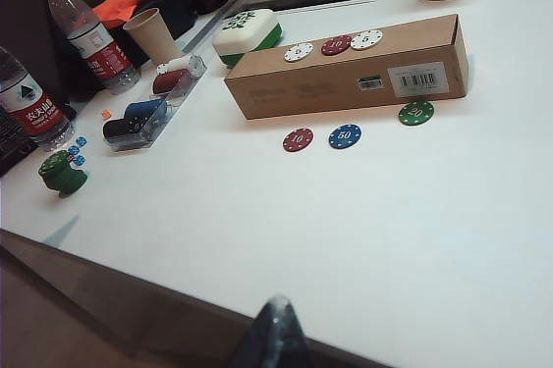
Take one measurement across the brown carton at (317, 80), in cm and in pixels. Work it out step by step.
Actual size ≈ 29.1 cm
Opposite edges: (234, 96), (465, 54)
Apparent size = sqrt((465 - 234)^2 + (96 - 54)^2) = 235 px
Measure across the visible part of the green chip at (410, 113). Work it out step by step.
Actual size ≈ 3.6 cm
Opposite edges: (399, 113), (432, 113)
Apparent size = 432 - 399 = 33 px
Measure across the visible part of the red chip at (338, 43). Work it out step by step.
Actual size ≈ 3.7 cm
Opposite edges: (321, 51), (350, 39)
Apparent size = sqrt((350 - 321)^2 + (51 - 39)^2) = 31 px
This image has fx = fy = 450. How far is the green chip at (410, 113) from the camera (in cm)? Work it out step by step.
Distance from the camera = focal length * actual size / apparent size = 450 * 3.6 / 33 = 49.1 cm
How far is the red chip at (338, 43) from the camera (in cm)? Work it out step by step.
Distance from the camera = focal length * actual size / apparent size = 450 * 3.7 / 31 = 53.7 cm
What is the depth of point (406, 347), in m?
0.30
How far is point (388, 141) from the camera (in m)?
0.47
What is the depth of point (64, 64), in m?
0.85
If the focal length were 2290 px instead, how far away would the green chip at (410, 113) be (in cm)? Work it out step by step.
Distance from the camera = focal length * actual size / apparent size = 2290 * 3.6 / 33 = 249.8 cm
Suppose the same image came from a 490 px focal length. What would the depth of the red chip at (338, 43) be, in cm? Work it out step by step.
Distance from the camera = focal length * actual size / apparent size = 490 * 3.7 / 31 = 58.5 cm
